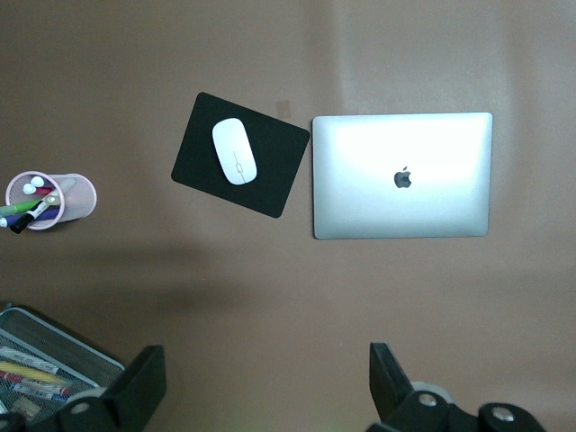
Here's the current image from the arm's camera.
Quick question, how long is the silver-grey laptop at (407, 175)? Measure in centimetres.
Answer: 30.2 cm
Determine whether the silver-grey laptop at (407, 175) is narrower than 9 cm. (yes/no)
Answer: No
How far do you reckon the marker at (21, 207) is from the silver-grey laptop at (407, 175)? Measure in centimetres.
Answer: 61.1 cm
